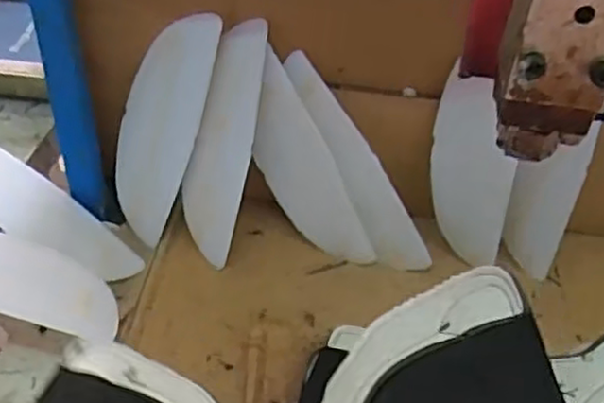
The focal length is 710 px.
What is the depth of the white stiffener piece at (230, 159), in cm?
61.4
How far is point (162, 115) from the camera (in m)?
0.621
